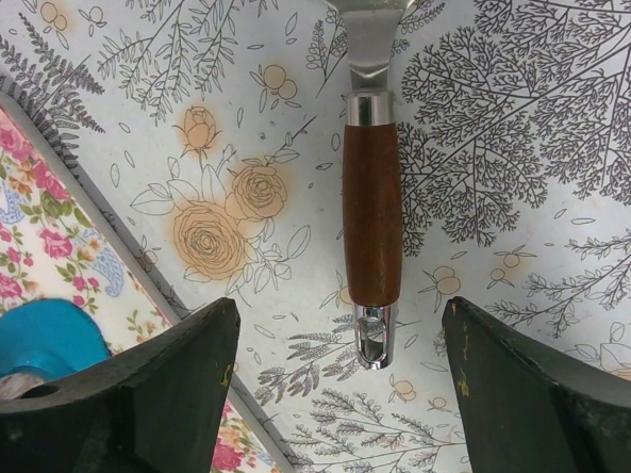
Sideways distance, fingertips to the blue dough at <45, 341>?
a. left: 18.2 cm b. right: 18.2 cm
a. left: 18.2 cm
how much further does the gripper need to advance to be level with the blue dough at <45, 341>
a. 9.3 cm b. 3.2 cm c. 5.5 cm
c. 5.5 cm
